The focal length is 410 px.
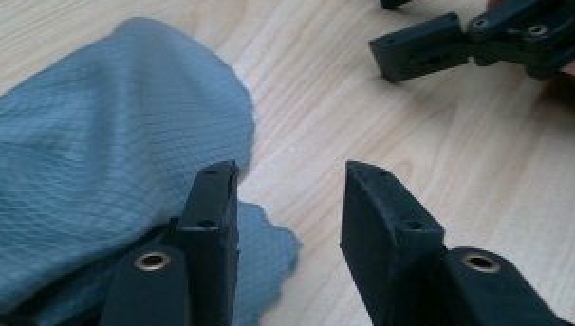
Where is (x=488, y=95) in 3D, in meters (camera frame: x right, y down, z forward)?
(0.103, -0.035, 0.223)

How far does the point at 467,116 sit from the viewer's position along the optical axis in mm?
211

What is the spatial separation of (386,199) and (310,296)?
7.0 cm

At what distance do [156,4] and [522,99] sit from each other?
7.76 inches

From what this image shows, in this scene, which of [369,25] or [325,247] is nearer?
[325,247]

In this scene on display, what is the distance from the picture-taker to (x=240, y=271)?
0.444 feet

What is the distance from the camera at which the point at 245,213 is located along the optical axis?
0.15 m

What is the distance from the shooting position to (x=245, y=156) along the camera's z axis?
0.17 meters

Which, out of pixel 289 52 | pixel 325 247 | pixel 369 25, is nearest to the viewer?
pixel 325 247

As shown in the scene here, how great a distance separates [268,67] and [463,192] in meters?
0.10

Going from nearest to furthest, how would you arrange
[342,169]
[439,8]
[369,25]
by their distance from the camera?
1. [342,169]
2. [369,25]
3. [439,8]

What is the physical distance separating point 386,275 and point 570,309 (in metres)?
0.13

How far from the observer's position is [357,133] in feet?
0.62

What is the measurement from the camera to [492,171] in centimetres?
19.4

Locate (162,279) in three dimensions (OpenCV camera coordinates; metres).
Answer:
(-0.020, 0.018, 0.062)

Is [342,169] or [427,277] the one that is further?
[342,169]

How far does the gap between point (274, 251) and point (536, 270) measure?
0.11 meters

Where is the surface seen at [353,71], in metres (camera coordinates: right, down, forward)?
(0.033, -0.046, 0.211)

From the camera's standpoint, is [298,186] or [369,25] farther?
[369,25]

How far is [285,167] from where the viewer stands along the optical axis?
17.0 centimetres

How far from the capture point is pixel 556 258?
0.576 ft

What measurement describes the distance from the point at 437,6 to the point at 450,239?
15.7cm

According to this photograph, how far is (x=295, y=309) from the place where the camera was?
13.9cm
